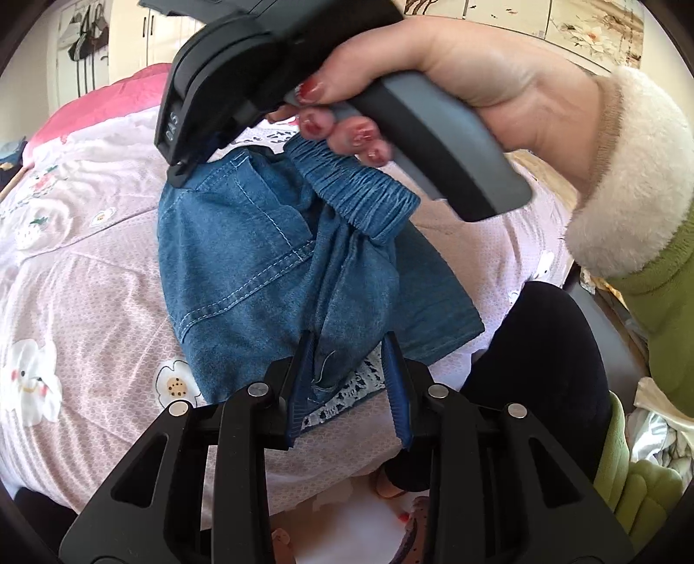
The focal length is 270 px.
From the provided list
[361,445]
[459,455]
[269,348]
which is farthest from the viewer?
[361,445]

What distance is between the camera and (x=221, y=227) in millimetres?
139

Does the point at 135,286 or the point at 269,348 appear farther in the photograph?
the point at 135,286

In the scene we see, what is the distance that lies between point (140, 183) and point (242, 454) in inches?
13.70

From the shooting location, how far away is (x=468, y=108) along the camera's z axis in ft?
0.26

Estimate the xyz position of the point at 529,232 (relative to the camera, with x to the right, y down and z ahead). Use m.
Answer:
(0.248, -0.060, 0.299)

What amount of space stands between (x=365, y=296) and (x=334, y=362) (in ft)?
0.12

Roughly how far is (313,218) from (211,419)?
111 millimetres

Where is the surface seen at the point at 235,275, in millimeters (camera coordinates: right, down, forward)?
(-57, -1, 128)

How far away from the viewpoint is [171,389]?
116 millimetres

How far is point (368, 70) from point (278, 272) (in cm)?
9.9

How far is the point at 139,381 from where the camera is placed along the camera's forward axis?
0.11 m

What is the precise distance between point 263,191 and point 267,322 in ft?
0.25

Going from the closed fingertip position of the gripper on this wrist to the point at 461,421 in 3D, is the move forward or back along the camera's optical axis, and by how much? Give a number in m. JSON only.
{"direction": "back", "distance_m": 0.069}

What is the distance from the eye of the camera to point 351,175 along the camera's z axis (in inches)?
5.26

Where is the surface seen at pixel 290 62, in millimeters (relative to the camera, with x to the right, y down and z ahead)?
(-19, -71, 66)

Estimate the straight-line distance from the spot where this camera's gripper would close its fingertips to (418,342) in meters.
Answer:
0.05

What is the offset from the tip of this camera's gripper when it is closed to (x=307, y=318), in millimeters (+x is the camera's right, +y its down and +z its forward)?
(-19, -14, -3)

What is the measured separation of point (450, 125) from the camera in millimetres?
85

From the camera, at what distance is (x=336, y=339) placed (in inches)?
4.93

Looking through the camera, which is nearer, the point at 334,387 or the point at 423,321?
the point at 334,387

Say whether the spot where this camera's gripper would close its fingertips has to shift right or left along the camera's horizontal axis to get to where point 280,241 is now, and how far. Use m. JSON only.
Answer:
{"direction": "left", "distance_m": 0.034}

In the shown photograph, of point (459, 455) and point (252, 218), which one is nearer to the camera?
point (459, 455)

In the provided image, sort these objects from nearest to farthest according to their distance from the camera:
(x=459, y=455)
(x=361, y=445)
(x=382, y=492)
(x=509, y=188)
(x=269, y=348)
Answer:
1. (x=459, y=455)
2. (x=509, y=188)
3. (x=269, y=348)
4. (x=361, y=445)
5. (x=382, y=492)

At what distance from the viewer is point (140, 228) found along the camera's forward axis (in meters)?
0.19

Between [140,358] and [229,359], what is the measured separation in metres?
0.07

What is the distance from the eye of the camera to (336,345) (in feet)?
0.41
